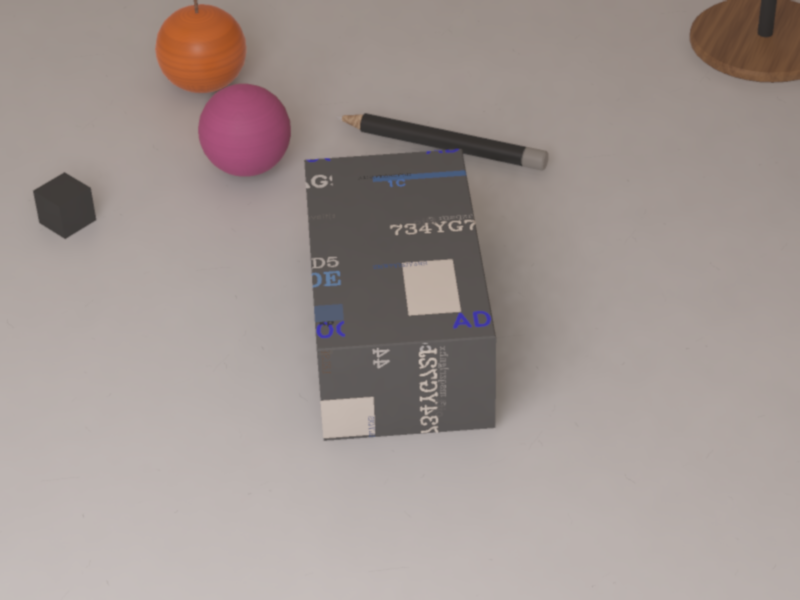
What's the camera's distance to the marker near (448, 140)? Write numbers in words.
=> one hundred fifteen centimetres
Would the spot at pixel (58, 29) be more than 300 centimetres from the camera in this shot?
=> no
camera to the block near (64, 205) distance pls
Write numbers in words.
=> one hundred nine centimetres
Camera-to-ball near (244, 130) range? Write numbers in words.
=> one hundred ten centimetres
So is the spot at pixel (383, 435) further from the camera than 70 centimetres, would you say?
=> yes
